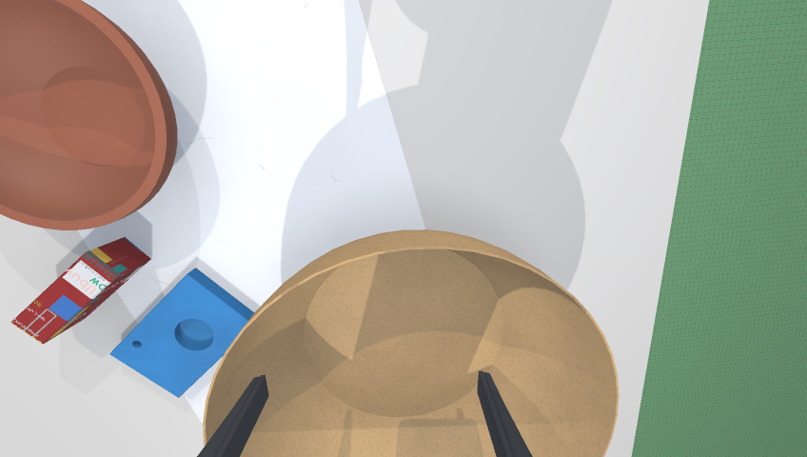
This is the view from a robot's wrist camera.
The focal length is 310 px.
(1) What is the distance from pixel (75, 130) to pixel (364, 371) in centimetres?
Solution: 22.6
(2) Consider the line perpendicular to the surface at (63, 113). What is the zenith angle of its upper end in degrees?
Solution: 0
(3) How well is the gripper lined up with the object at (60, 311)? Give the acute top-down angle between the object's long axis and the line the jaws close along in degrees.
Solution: 39
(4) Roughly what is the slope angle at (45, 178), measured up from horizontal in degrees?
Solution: 39
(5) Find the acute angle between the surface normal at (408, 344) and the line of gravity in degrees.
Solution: 0
